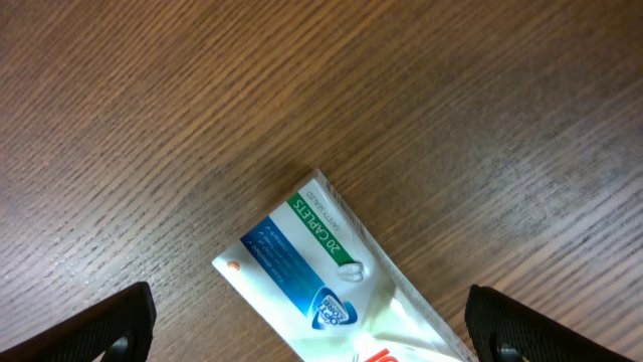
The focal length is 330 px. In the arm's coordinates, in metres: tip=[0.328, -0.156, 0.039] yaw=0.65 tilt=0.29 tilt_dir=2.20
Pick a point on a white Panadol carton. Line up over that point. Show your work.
White Panadol carton: at (308, 267)
Where the gripper would land: (317, 270)
Error right in the picture ≈ -0.003 m
Error up in the picture ≈ 0.001 m
Picture right, in the arm's axes = (cos(yaw), sin(yaw)) = (cos(0.65), sin(0.65)) = (0.796, 0.605)
Picture up, in the arm's axes = (-sin(yaw), cos(yaw)) = (-0.605, 0.796)
Move = error right * picture right + error up * picture up = -0.003 * (0.796, 0.605) + 0.001 * (-0.605, 0.796) = (-0.003, -0.001) m
Target = tip + move = (0.328, -0.156) + (-0.003, -0.001) = (0.325, -0.157) m
Distance to move = sqrt((-0.003)^2 + (-0.001)^2) = 0.003 m
Lined up already (within 0.02 m)? 0.003 < 0.02, so yes
